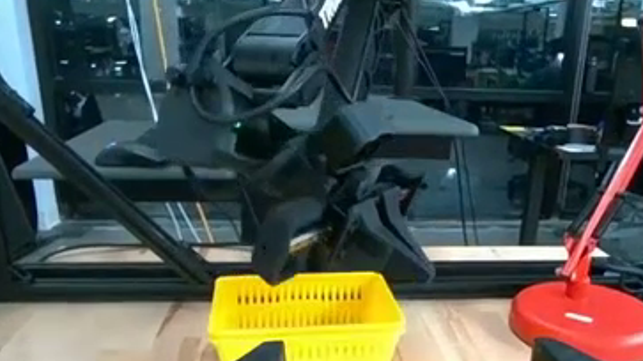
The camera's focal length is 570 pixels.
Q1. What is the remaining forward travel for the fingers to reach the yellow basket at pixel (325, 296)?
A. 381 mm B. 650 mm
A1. A

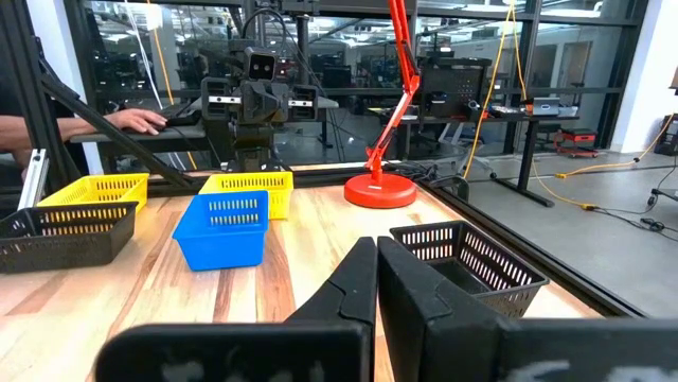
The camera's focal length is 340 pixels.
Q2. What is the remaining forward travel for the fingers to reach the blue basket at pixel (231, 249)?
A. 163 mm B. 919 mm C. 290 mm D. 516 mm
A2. C

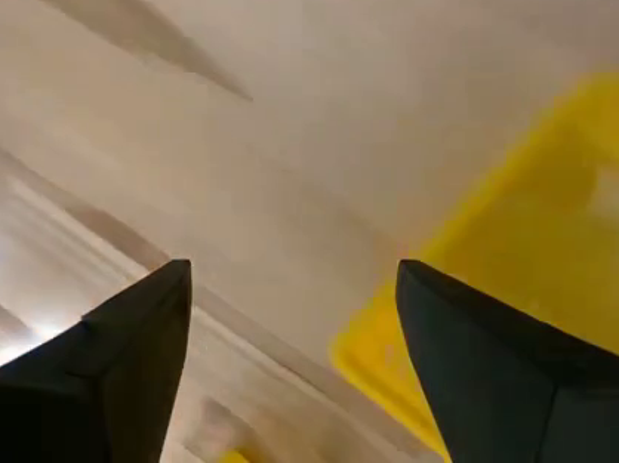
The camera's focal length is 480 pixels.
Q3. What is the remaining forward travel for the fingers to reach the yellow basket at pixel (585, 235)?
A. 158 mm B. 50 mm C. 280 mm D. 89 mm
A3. B

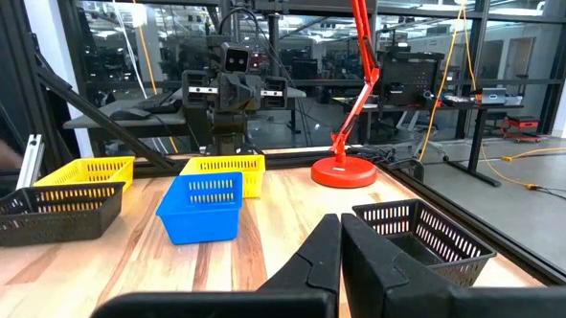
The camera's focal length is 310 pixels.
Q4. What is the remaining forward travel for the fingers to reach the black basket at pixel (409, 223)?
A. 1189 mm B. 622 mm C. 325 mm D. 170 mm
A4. C

